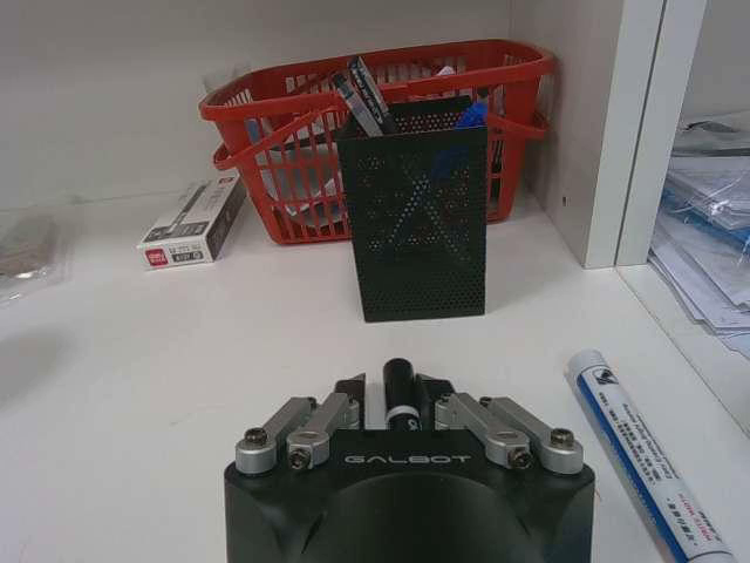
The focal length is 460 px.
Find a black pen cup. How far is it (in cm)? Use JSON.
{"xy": [421, 221], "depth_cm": 23.7}
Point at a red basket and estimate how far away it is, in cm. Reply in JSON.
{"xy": [270, 119], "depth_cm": 30.2}
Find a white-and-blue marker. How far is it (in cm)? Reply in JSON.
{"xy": [633, 446], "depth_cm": 16.9}
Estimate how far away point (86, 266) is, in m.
0.392
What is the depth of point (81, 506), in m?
0.194
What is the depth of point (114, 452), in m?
0.217
